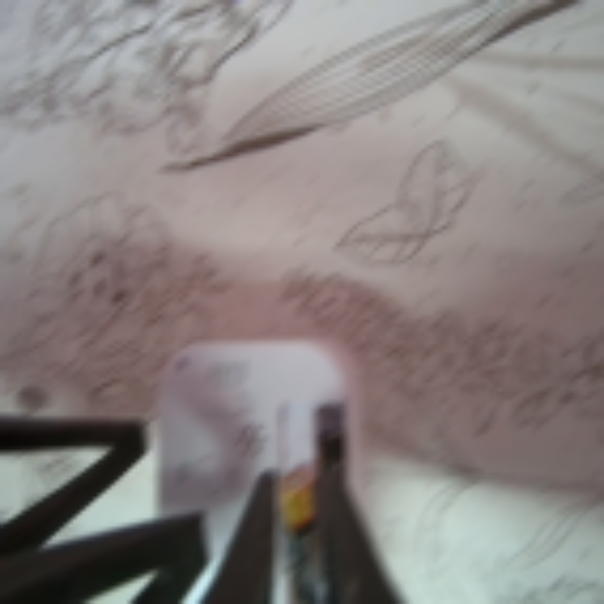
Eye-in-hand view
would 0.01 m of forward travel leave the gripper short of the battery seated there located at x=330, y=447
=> yep
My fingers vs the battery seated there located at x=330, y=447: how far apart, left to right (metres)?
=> right by 0.01
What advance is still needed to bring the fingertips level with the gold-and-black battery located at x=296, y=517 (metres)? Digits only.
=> 0.01
